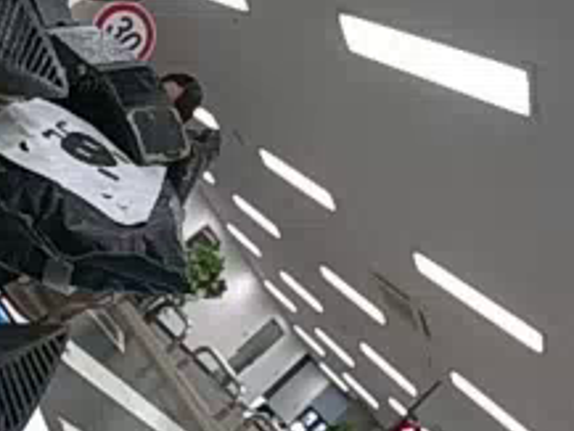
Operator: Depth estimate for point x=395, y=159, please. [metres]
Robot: Maybe 4.22 m.
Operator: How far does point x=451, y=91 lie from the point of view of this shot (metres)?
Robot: Around 3.20 m.
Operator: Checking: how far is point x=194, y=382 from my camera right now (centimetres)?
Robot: 713 cm or so.
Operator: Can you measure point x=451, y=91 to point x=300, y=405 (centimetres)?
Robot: That's roughly 504 cm.
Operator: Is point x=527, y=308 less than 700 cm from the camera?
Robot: Yes.
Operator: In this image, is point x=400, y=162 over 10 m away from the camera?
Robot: No.
